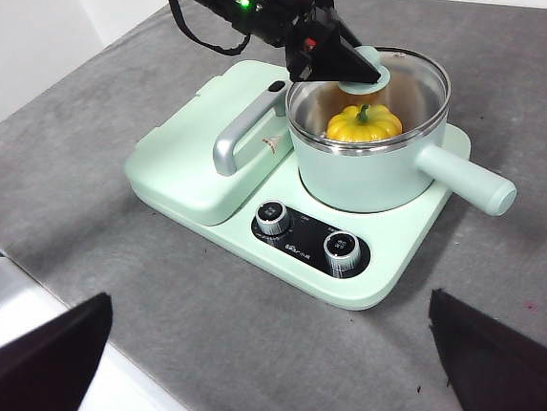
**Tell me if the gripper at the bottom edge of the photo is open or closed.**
The gripper is open, with its two dark fingers spread wide apart.

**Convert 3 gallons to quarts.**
3 gallons is equal to 12 quarts.

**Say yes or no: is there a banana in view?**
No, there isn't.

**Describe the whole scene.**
A mint-green countertop appliance with two silver knobs sits on a mottled grey surface, with a pot on its right side and a lidded section with a silver handle on its left. A small yellow pumpkin is in the pot, and a black robot arm reaches in from the top towards the pot's rim. Two dark gripper fingers show at the lower left and right edges.

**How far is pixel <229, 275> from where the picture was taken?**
About 19.5 inches

